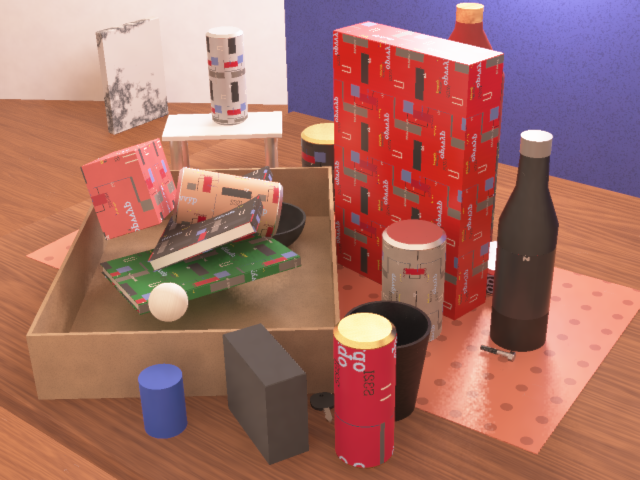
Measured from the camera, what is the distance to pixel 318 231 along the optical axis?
1.216m

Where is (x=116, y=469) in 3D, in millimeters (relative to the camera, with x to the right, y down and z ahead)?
(-186, 210, 836)

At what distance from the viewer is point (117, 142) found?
12.125 ft

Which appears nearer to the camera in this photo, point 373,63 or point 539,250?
point 539,250

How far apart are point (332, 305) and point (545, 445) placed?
309 mm

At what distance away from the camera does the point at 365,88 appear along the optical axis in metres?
1.002

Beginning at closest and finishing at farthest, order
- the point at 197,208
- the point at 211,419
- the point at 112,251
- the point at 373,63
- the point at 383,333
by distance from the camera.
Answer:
1. the point at 383,333
2. the point at 211,419
3. the point at 373,63
4. the point at 197,208
5. the point at 112,251

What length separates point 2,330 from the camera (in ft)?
3.354

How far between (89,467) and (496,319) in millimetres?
1283

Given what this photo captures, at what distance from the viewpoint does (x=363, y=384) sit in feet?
2.504

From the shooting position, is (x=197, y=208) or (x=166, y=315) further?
(x=197, y=208)

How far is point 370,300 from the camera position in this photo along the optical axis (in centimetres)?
106.3

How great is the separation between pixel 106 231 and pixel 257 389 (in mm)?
312

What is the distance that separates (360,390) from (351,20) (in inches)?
34.59

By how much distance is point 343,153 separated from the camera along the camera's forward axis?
1.065 m

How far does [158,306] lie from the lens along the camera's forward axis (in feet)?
3.006

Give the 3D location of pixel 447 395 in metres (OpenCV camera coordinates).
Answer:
(0.125, 0.153, 0.900)

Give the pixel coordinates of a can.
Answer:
(364, 389)
